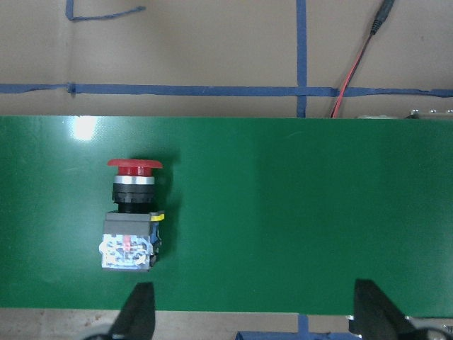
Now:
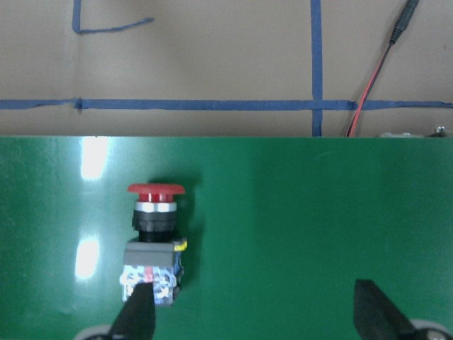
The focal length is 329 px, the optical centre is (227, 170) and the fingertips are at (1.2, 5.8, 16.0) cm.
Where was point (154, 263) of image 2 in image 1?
[132, 232]
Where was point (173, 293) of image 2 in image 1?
[149, 260]
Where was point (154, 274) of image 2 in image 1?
[132, 242]
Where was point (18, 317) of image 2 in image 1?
[3, 286]
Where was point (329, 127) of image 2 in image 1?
[313, 112]
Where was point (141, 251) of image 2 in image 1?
[119, 221]
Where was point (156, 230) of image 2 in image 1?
[134, 201]
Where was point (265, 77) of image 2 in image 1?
[252, 65]
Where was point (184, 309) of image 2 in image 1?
[161, 276]
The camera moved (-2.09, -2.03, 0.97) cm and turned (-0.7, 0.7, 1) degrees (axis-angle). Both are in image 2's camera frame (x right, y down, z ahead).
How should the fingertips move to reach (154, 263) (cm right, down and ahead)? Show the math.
Match in image 1: (132, 232)
Lens distortion: small
Corrected for the turn = (132, 232) rotated by (0.7, -0.7, -1) degrees = (129, 230)
Shift in y = 230 - 263 = -33 px
Pixels from centre = 230 - 170 = 60 px
Depth = (focal length * move down - pixels from centre * move ahead) / shift = (329 * (-2.03) - 60 * 0.97) / (-33) = (-667.87 - 58.2) / (-33) = -726.07 / (-33) = 22.0 cm
Right of the camera = (x - centre x) * depth / focal length = (154 - 227) * 22.0 / 329 = -4.9 cm
Down from the camera = (y - centre y) * depth / focal length = (263 - 170) * 22.0 / 329 = 6.2 cm
Offset = (right, down, depth) - fingertips = (-4.9, 6.2, 22.0) - (1.2, 5.8, 16.0) = (-6.1, 0.4, 6.0) cm
Between the fingers? no
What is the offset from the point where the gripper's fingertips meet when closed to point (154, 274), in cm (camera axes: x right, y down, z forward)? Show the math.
Match in image 1: (132, 242)
Lens distortion: small
Corrected for the turn = (132, 242) rotated by (0.7, -0.7, -1) degrees = (129, 240)
Shift in y = 240 - 274 = -34 px
Pixels from centre = 240 - 170 = 70 px
Depth = (focal length * move down - pixels from centre * move ahead) / shift = (329 * (-2.03) - 70 * 0.97) / (-34) = (-667.87 - 67.9) / (-34) = -735.77 / (-34) = 21.6 cm
Right of the camera = (x - centre x) * depth / focal length = (154 - 227) * 21.6 / 329 = -4.8 cm
Down from the camera = (y - centre y) * depth / focal length = (274 - 170) * 21.6 / 329 = 6.8 cm
Offset = (right, down, depth) - fingertips = (-4.8, 6.8, 21.6) - (1.2, 5.8, 16.0) = (-6.0, 1.0, 5.6) cm
Between the fingers? no
